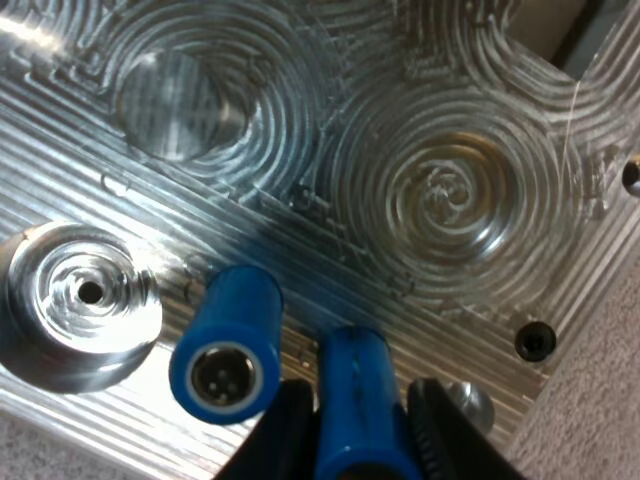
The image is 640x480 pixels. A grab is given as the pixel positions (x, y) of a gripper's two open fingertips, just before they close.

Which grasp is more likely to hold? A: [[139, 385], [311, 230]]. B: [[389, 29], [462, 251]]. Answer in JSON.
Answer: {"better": "A", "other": "misses"}

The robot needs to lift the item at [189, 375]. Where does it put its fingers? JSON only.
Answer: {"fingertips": [[136, 302], [328, 329]]}

